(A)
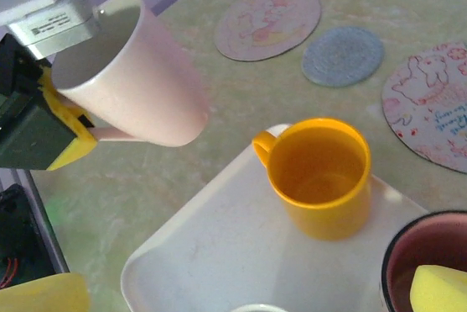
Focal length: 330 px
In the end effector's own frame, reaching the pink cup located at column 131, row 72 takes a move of 7.0 centimeters left, 3.5 centimeters up and 13.3 centimeters forward.
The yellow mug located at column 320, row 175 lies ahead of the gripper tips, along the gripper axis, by 23.7 centimeters.
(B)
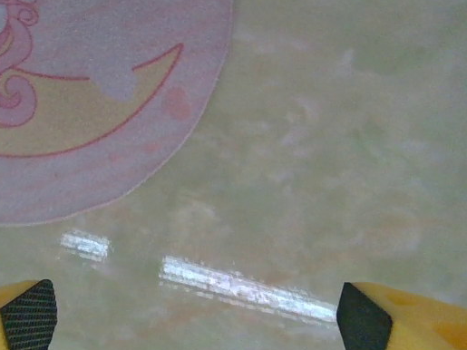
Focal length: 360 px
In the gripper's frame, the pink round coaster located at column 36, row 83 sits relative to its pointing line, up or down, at 3.4 centimeters up.
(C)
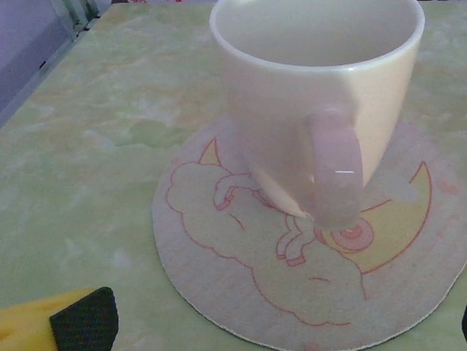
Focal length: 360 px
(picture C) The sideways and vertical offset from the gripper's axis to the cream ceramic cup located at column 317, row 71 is 0.8 centimeters right and 4.5 centimeters up.
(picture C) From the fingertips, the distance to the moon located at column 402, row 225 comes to 11.4 centimeters.
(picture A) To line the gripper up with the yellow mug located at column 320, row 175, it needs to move 8.0 centimeters right.
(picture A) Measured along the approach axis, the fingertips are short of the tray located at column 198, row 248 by 21.2 centimeters.
